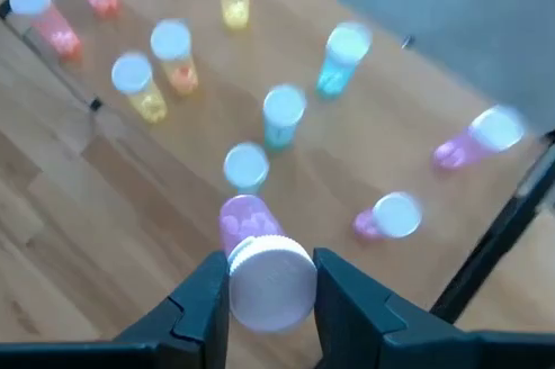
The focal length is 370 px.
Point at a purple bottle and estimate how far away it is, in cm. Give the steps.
Pixel: (494, 131)
Opposite edges: (440, 167), (519, 114)
Span in pixels = √((519 − 440)² + (167 − 114)²) = 95 px
Actual span ≈ 6.4 cm
Depth = focal length × actual span ÷ span in pixels = 370 × 6.4 ÷ 95 = 24.9 cm
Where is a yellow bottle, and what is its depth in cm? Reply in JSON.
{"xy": [132, 74], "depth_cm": 24.3}
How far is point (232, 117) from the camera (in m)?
0.301
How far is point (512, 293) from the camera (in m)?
0.413
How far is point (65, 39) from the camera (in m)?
0.297
